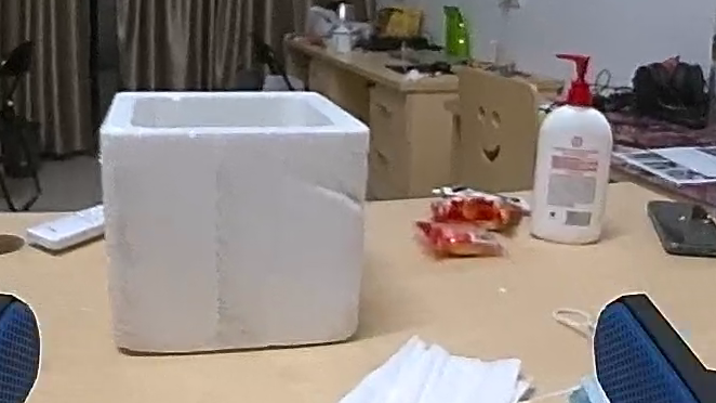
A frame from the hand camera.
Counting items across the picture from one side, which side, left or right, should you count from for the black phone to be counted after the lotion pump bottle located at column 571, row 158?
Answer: left
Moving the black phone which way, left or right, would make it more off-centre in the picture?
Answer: right
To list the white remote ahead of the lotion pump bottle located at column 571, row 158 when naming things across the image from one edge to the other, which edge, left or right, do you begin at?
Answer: left
